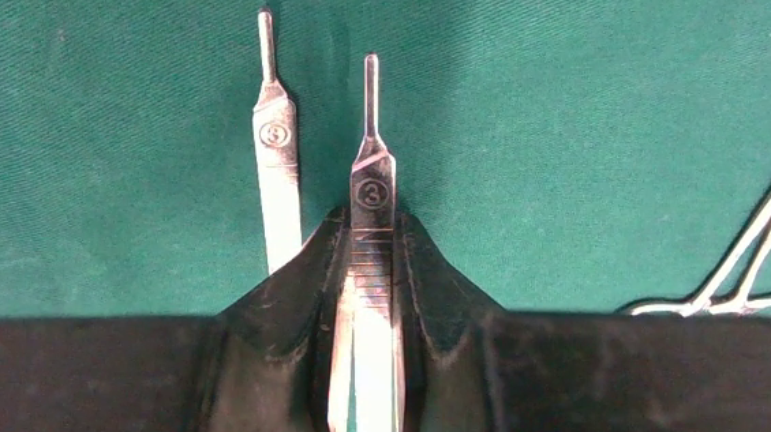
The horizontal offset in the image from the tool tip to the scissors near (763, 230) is 110 millimeters right.
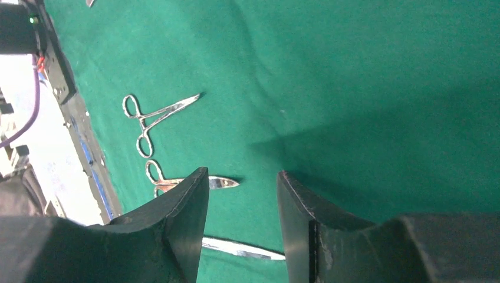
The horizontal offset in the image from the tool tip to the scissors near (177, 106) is 51 millimeters left.
